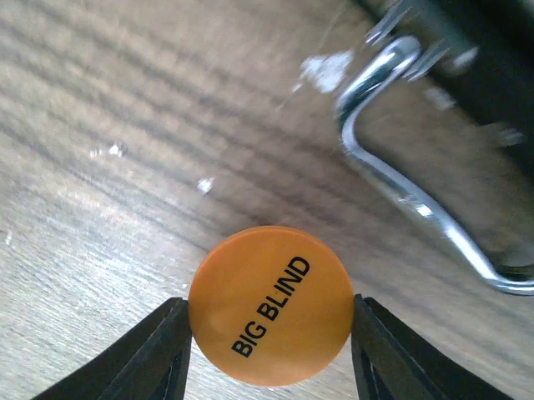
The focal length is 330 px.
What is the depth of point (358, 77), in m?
0.096
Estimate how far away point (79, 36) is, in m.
0.108
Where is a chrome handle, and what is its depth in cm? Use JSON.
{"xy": [394, 62], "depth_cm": 9.0}
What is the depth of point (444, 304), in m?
0.129
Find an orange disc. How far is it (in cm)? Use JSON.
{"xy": [271, 297], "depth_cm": 8.9}
